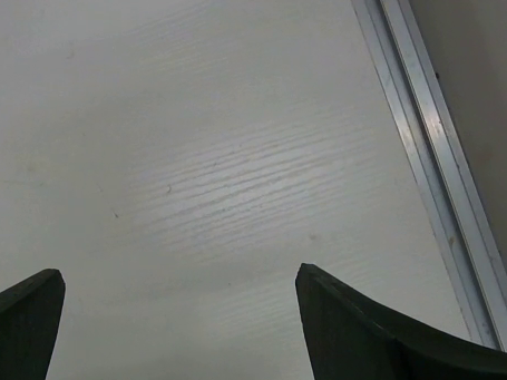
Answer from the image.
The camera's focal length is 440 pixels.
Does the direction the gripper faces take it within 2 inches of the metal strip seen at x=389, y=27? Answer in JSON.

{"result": false}

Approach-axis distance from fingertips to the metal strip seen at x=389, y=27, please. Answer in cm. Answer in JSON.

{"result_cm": 20.0}

